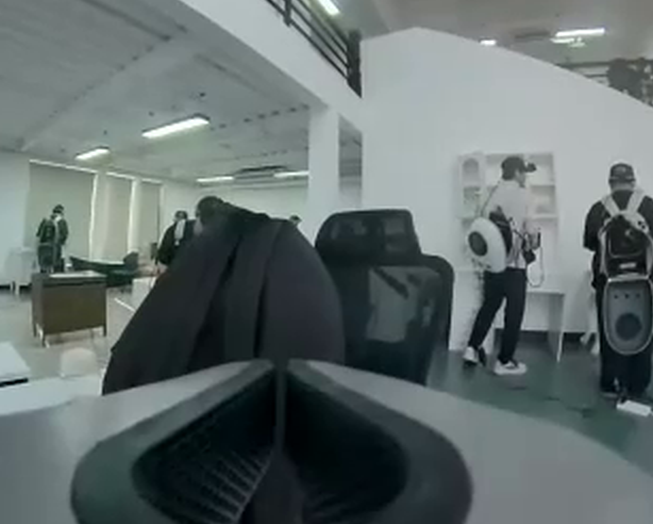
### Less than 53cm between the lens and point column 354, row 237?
no

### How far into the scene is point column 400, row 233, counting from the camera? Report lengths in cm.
95.1cm

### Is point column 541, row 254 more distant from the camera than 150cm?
yes

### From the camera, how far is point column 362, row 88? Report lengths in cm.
304.4cm

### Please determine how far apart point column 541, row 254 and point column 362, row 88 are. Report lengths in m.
2.344m

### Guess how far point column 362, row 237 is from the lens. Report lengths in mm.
988mm

